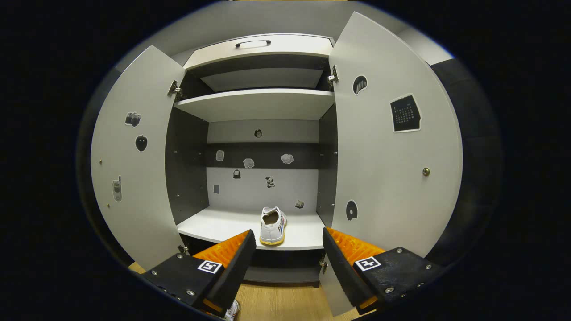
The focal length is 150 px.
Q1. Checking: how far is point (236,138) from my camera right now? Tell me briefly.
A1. Close to 59 cm.

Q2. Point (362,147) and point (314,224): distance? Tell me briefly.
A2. Best guess: 38 cm.

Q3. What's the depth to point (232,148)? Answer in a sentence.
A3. I'd say 59 cm.

